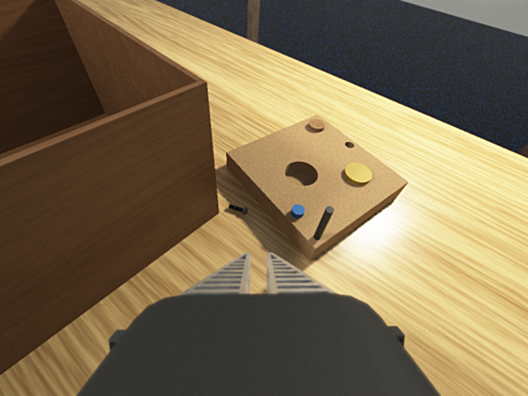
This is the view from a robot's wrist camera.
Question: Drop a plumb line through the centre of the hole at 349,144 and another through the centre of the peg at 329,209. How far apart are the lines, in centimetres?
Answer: 17.7

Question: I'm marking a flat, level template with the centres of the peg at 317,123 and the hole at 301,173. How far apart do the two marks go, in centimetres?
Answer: 10.8

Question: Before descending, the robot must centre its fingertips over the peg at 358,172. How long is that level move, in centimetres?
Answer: 22.3

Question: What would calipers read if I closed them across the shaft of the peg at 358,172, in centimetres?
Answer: 3.6

